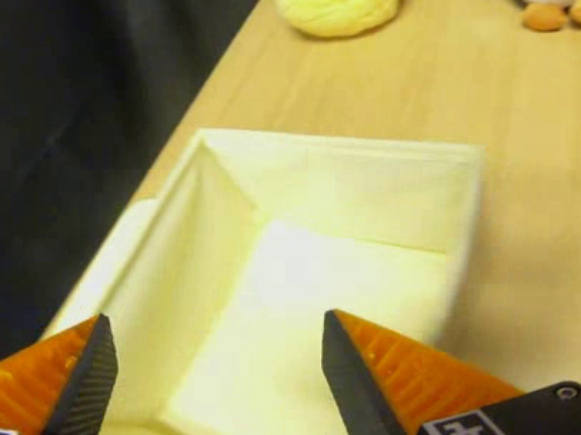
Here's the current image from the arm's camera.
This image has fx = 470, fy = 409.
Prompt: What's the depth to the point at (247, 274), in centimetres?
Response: 38.3

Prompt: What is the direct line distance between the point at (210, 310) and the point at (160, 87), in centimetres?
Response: 79.2

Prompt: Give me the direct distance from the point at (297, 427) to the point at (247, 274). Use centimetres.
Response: 14.9

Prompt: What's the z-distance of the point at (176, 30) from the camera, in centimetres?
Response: 92.6

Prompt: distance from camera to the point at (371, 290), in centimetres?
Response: 35.4

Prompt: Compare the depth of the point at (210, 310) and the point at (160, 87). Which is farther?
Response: point at (160, 87)

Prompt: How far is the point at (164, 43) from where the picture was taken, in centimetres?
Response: 92.4

